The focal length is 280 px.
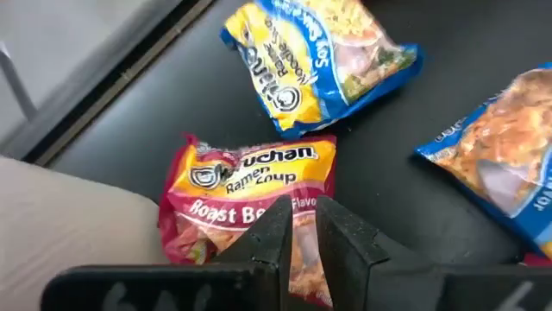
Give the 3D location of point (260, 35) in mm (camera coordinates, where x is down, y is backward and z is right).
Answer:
(-97, -222, -14)

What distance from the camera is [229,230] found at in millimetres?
165

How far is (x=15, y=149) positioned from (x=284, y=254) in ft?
1.137

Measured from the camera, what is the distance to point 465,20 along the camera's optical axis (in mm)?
215

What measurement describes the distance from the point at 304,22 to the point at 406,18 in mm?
87

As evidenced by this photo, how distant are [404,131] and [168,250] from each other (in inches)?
7.42

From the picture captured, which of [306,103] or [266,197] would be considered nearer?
[266,197]

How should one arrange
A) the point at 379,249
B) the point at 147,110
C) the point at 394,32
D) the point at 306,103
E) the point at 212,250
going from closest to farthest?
the point at 379,249, the point at 212,250, the point at 306,103, the point at 394,32, the point at 147,110

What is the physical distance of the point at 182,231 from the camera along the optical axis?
0.586 ft

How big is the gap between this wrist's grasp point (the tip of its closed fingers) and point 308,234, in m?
0.067

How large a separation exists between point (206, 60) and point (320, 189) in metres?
0.168

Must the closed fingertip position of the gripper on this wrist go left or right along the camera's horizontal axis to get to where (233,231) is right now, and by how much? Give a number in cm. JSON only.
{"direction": "left", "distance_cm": 3.7}

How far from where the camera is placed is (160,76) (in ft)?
0.895

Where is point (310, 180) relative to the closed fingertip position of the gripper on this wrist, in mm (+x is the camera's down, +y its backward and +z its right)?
(-4, -72, 11)

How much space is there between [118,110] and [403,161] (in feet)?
0.878

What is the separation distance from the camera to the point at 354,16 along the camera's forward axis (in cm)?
19.9

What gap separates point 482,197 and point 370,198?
69 mm

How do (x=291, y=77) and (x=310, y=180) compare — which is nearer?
(x=310, y=180)

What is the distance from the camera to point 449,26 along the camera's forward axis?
0.217 meters

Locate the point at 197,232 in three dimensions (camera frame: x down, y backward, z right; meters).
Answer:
(0.046, -0.173, -0.050)

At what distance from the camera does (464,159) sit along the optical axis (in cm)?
17.1

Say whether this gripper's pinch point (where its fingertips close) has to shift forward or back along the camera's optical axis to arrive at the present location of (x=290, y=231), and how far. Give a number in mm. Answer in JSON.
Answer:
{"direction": "back", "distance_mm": 26}

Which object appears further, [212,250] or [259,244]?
[212,250]

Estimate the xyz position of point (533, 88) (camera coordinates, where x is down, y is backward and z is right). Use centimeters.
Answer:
(-4.0, -16.1, 14.9)

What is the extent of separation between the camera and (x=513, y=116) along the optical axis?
6.39 inches

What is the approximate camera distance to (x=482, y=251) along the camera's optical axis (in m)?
0.186

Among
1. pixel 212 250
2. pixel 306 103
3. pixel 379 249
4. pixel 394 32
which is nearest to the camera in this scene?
pixel 379 249
